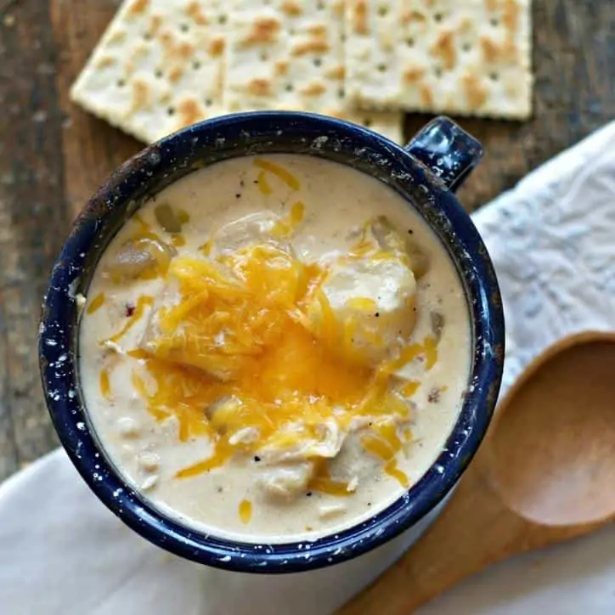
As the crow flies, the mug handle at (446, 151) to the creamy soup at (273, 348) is 64 mm.
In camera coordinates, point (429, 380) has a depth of 351 mm.
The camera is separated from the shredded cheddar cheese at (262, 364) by 349 mm.
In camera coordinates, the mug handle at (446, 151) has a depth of 361 mm.
